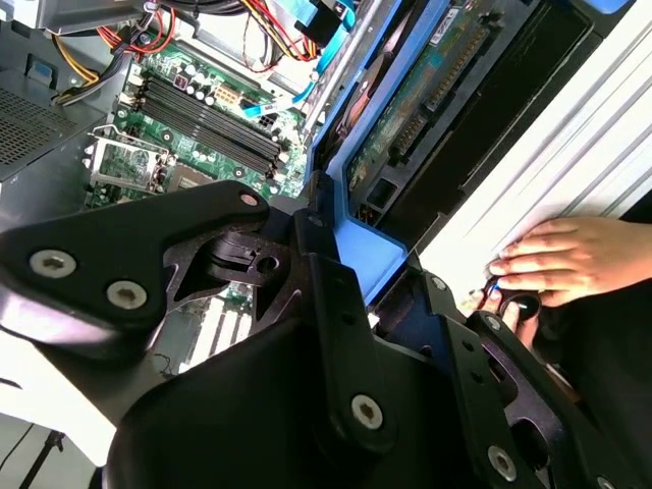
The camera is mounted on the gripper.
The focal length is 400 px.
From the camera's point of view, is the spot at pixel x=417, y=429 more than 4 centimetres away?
yes
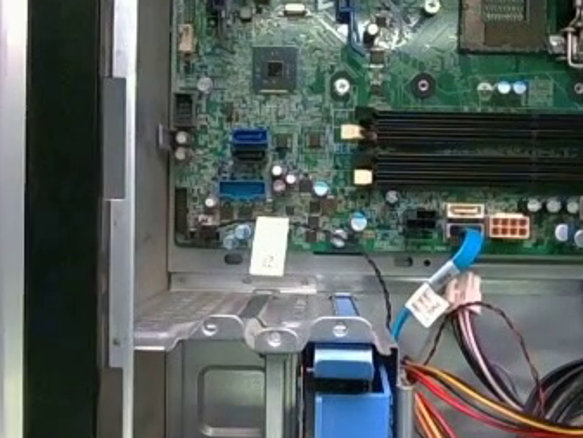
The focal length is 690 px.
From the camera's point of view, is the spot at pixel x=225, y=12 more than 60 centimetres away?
no
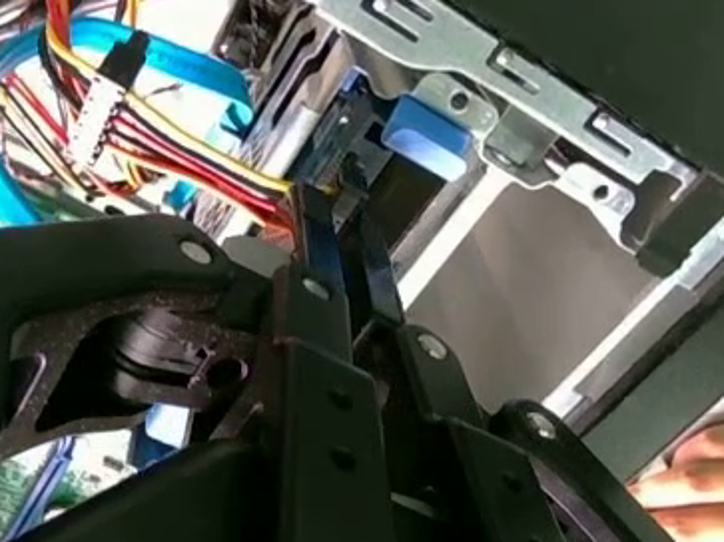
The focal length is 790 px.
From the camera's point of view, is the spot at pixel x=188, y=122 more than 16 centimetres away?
yes
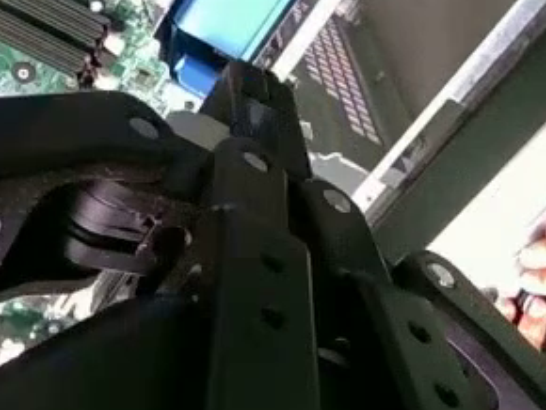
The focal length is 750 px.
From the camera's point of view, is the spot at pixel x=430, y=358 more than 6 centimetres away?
yes
